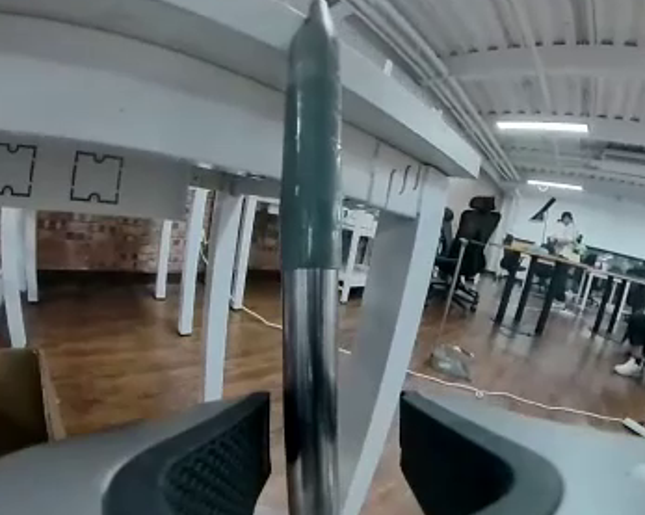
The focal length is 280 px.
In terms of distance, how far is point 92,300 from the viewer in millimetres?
1273

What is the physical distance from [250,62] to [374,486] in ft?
2.860

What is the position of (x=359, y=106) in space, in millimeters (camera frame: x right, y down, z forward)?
(21, -85, 147)

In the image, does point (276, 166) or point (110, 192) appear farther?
point (110, 192)

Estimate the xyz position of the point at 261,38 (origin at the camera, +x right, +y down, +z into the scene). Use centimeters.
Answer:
(-2.5, -8.8, 9.6)

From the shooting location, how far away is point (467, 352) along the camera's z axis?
1.573 m

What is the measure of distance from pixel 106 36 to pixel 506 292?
278.6 cm

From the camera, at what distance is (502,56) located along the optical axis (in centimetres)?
219.2

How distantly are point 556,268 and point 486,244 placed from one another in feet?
2.131

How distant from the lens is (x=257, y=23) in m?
0.092

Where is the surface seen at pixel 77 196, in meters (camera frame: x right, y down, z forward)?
(-0.352, -0.089, 0.327)

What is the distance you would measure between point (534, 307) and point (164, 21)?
4376mm

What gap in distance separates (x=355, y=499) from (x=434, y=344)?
4.842ft

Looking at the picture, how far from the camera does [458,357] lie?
1.469 meters

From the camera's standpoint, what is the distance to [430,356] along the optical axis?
4.781 ft

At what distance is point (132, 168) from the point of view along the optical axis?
370 millimetres

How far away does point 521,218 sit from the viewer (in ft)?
14.768

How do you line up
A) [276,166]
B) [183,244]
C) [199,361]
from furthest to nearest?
[183,244] > [199,361] > [276,166]

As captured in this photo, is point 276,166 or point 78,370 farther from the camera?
point 78,370

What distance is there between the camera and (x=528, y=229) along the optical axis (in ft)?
14.522

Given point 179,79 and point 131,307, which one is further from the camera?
point 131,307

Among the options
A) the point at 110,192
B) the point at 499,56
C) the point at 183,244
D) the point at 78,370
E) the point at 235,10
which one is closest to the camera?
the point at 235,10

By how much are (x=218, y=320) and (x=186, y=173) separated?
0.389 meters
